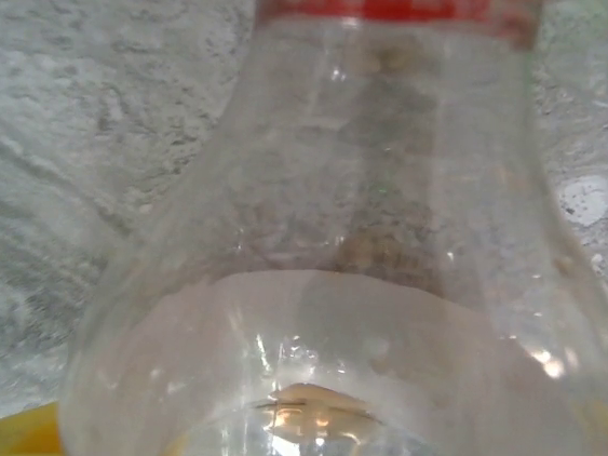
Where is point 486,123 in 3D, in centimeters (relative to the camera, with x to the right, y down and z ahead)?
(3.4, -2.0, 8.0)

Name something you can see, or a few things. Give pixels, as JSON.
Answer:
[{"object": "clear red-capped bottle", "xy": [365, 247]}]

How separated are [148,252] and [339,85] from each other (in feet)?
0.17

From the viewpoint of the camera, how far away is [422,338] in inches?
3.46

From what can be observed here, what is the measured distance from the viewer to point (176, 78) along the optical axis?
0.264ft

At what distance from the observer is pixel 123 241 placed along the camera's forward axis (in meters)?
0.09

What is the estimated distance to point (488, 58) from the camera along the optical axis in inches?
3.01

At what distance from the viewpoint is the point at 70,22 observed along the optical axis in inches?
3.09

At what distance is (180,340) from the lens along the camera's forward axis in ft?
0.29

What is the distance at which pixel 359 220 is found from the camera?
0.09m

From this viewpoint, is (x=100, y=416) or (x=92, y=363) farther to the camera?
(x=92, y=363)

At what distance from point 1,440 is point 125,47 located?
0.225 feet

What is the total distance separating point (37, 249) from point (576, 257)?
0.12 m

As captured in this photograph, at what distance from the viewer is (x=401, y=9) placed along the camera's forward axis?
7.5cm

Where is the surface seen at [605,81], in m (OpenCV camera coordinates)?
(0.055, -0.027, 0.077)

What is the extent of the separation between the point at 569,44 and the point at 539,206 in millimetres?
30
